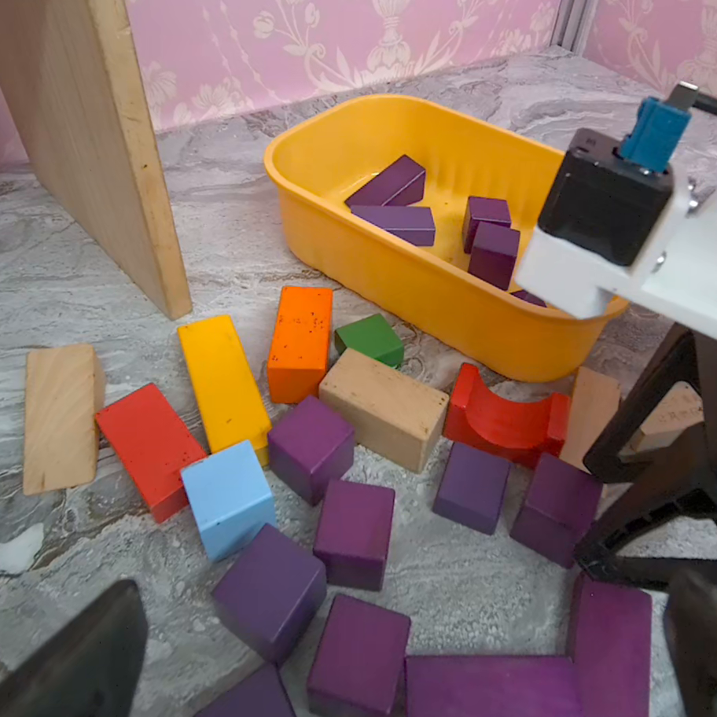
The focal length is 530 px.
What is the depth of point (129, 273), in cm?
33.7
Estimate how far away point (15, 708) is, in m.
0.07
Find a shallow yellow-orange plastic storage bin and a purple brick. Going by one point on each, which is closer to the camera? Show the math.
Shallow yellow-orange plastic storage bin: at (531, 341), depth ≈ 27.3 cm
Purple brick: at (363, 643), depth ≈ 18.5 cm
Depths: 18.5 < 27.3
Answer: purple brick
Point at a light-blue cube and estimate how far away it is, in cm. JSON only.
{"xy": [227, 489], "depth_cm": 21.9}
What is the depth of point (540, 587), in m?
0.23
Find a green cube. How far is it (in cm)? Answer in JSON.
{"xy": [369, 335], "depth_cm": 30.7}
